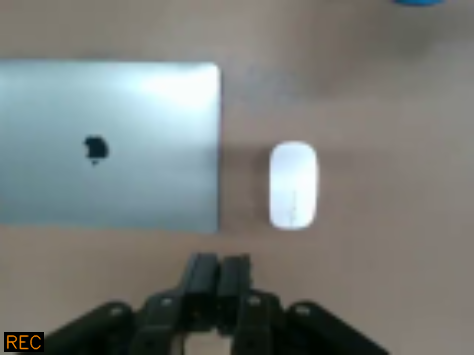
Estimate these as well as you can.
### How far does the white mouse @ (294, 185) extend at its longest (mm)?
112 mm

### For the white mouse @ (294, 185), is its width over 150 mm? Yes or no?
no

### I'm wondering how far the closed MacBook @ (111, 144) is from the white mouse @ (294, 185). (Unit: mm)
233 mm

